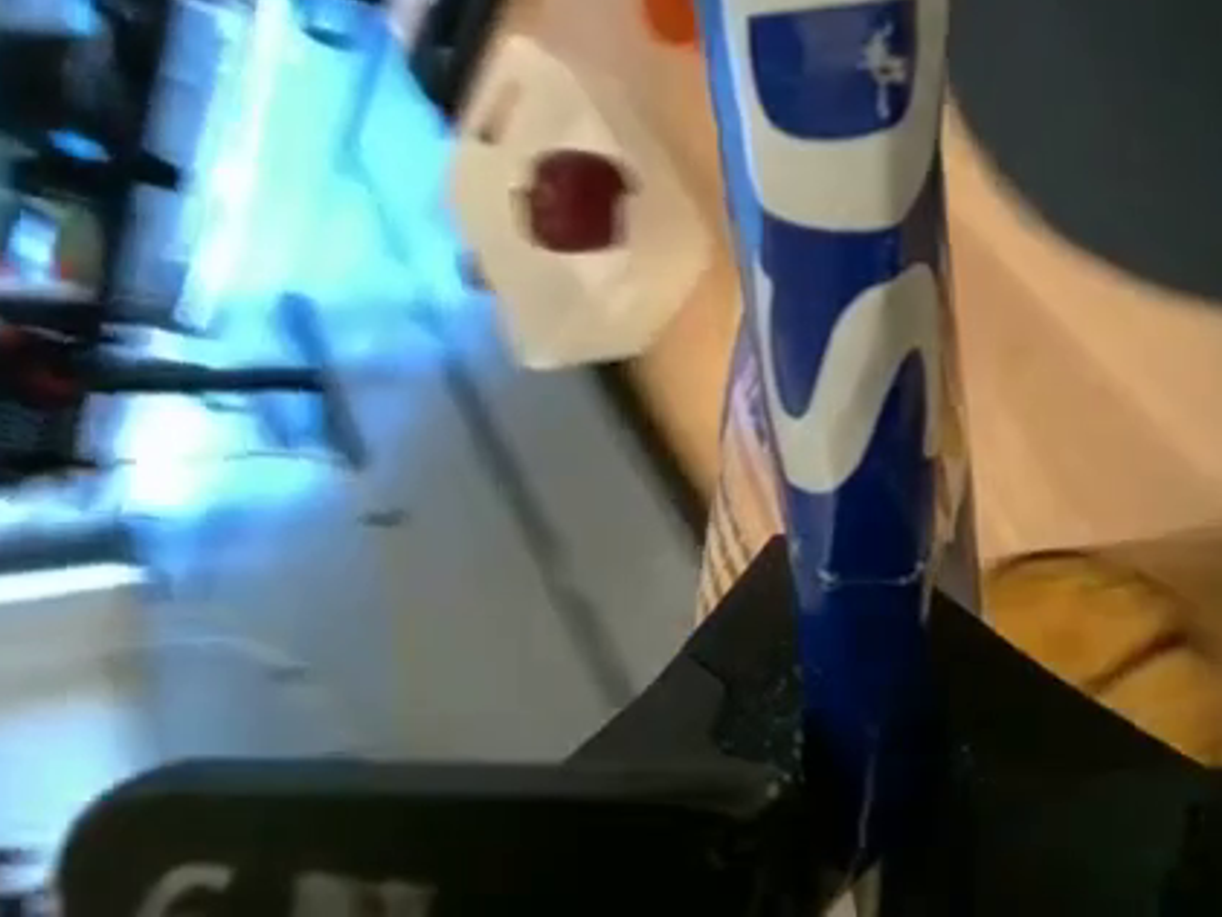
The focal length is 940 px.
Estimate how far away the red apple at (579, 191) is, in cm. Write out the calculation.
Physical span ~ 6.2 cm
Edges: (579, 152), (579, 251)
Span in the image = 251 - 152 = 99 px
Distance = focal length * physical span / span in the image = 940 * 6.2 / 99 = 58.9 cm
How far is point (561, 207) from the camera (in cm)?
58.1
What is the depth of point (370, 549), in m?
2.810
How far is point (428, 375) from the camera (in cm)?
255.1
